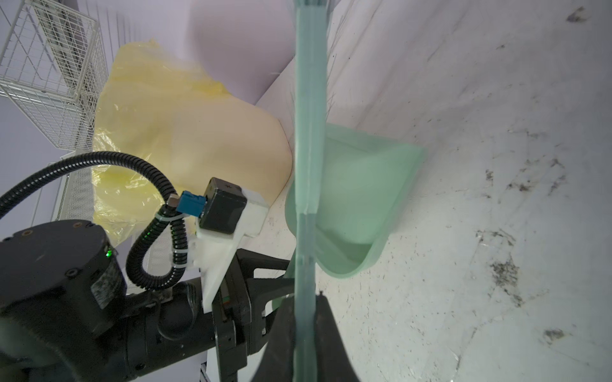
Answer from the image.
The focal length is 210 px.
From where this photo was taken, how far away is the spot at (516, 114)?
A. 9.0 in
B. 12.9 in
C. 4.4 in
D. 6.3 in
D. 6.3 in
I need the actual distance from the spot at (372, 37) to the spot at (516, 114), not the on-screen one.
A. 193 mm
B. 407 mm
A. 193 mm
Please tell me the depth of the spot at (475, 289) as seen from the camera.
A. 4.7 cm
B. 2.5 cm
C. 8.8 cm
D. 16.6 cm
D. 16.6 cm
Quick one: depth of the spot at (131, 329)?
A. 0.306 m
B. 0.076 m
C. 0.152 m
C. 0.152 m
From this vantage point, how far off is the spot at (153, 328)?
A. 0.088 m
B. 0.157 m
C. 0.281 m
B. 0.157 m
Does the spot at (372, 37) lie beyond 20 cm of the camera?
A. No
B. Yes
B. Yes
